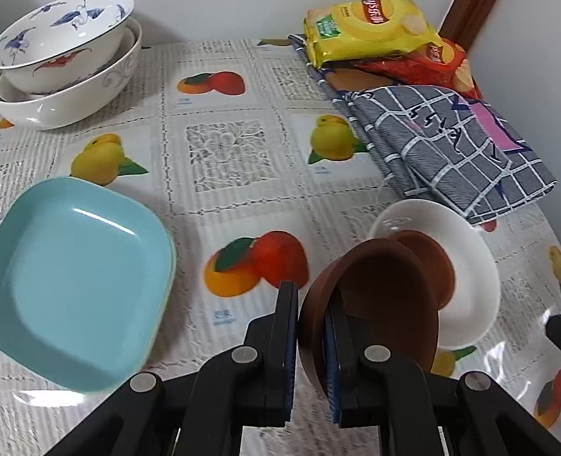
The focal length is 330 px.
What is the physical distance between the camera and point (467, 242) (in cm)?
24.3

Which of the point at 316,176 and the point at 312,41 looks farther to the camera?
the point at 312,41

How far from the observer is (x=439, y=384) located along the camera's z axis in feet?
0.22

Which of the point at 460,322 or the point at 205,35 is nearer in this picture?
the point at 460,322

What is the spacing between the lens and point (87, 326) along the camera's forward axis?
0.20m

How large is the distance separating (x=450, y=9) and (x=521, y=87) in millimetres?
218

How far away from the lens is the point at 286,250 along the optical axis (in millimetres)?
268

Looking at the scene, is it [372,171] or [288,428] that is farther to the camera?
[372,171]

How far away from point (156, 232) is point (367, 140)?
0.24 meters

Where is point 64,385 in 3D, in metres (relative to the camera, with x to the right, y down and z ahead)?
(-0.138, 0.101, 0.156)

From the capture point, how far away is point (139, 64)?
0.37 m

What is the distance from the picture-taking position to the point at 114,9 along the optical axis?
291 millimetres

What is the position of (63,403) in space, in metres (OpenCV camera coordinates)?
(-0.159, 0.128, 0.172)

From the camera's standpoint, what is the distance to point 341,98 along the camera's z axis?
37.9 centimetres

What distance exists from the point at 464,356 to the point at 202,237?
24.9 cm

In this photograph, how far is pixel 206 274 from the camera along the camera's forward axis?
24.4 cm

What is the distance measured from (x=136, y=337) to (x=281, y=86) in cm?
32.8

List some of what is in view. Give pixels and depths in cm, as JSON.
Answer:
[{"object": "tilted brown bowl", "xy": [382, 306], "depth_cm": 12.9}]
